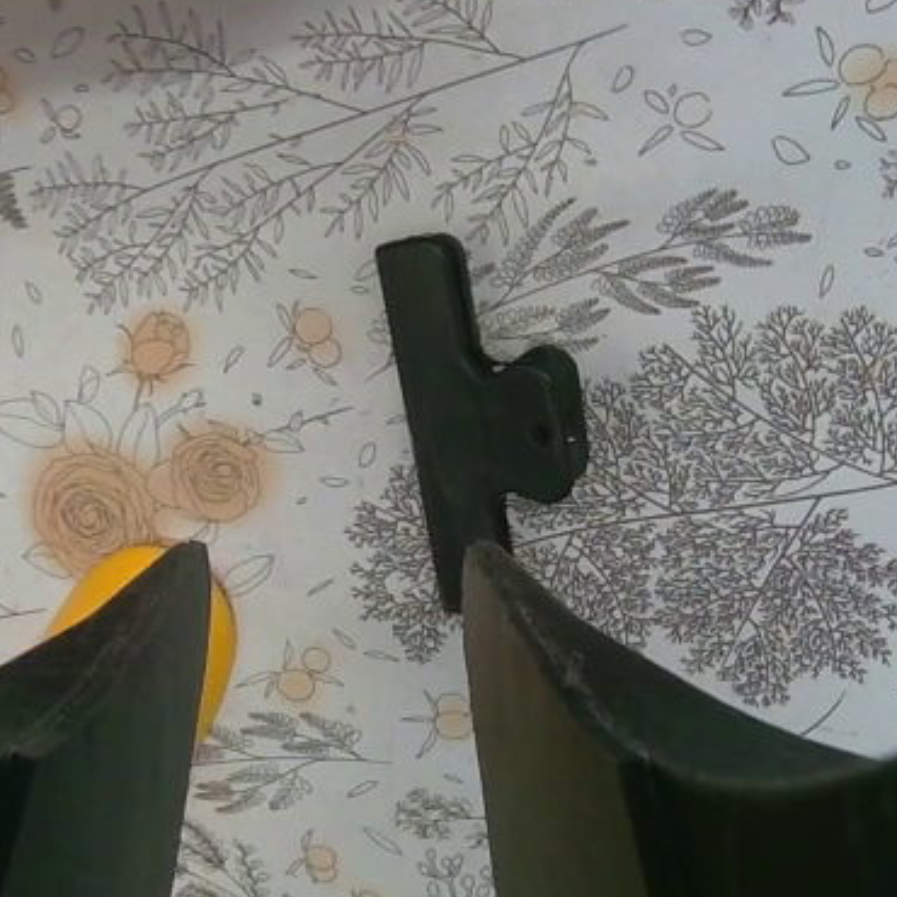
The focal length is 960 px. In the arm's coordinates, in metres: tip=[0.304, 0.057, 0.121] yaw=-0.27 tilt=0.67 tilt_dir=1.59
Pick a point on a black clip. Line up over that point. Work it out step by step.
Black clip: at (498, 430)
Going straight down, the gripper lands at: (427, 425)
Gap right in the image ≈ 0.018 m
Gap up in the image ≈ 0.001 m
Image right, in the arm's axes = (cos(yaw), sin(yaw)) = (cos(-0.27), sin(-0.27)) = (0.964, -0.267)
Image up, in the arm's axes = (-sin(yaw), cos(yaw)) = (0.267, 0.964)
Move = gap right · image right + gap up · image up = 0.018 · (0.964, -0.267) + 0.001 · (0.267, 0.964) = (0.018, -0.004) m
Goal = tip + move = (0.304, 0.057) + (0.018, -0.004) = (0.322, 0.053) m
Length of the move = √(0.018² + (-0.004)²) = 0.018 m
Already lined up (within 0.02 m)? 0.018 < 0.02, so yes
